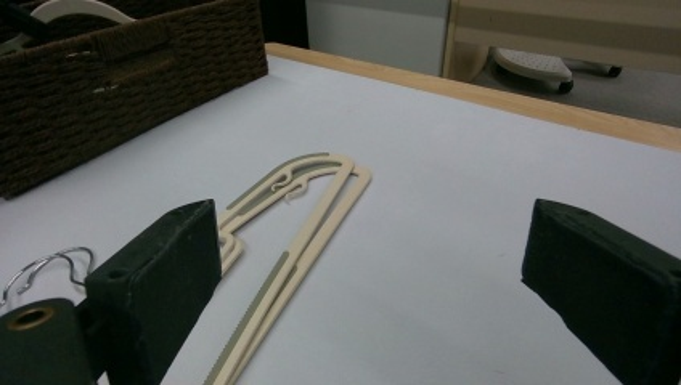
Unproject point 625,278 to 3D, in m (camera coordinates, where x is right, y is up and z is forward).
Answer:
(0.055, -0.017, 0.067)

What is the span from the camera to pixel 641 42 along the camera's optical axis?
3.570ft

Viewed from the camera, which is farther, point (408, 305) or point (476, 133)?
point (476, 133)

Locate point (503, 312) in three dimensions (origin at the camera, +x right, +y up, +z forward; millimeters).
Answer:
(109, -80, 231)

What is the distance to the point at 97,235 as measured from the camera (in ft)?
1.019

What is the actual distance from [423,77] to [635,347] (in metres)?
0.532

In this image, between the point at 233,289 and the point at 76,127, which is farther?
the point at 76,127

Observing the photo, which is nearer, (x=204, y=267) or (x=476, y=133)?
(x=204, y=267)

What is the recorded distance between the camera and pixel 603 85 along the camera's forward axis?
1.678m

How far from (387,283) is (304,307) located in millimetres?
62

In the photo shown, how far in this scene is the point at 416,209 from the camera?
1.011 feet

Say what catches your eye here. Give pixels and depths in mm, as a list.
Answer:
- white worktop (450, 241): 279 mm

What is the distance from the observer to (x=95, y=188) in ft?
1.190

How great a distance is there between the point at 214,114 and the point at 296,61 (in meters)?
0.223

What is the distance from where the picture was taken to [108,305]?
60mm

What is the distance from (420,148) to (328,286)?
7.62 inches

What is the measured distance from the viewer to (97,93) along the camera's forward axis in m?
0.377

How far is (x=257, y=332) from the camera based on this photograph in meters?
0.228
